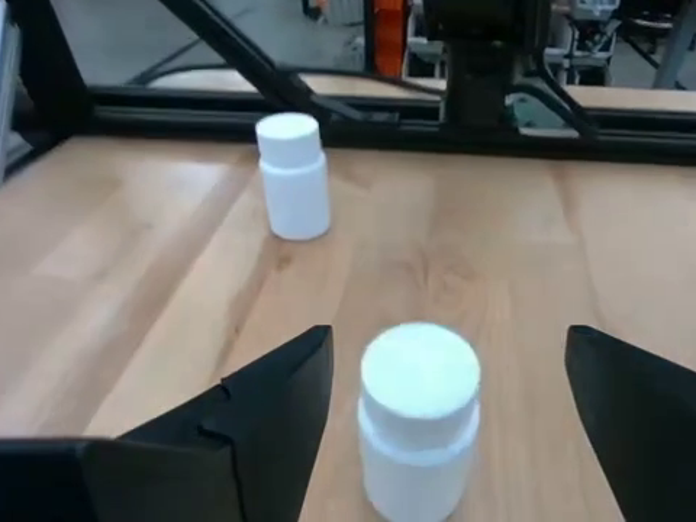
Pulled directly away from the camera, would the cap @ (289, 129) lead the way ahead of the bottle @ (421, 367)? Answer: Yes.
Would denying that the cap @ (289, 129) is to the left of the bottle @ (421, 367) be a mistake? Answer: Yes.
Should I advise someone starting from the cap @ (289, 129) to search to the left in the image for the bottle @ (421, 367)? Answer: No.
